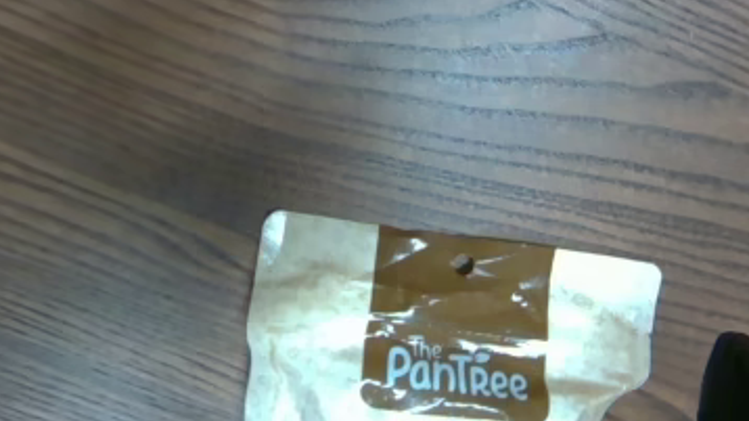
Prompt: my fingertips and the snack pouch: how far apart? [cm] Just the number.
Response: 16.7

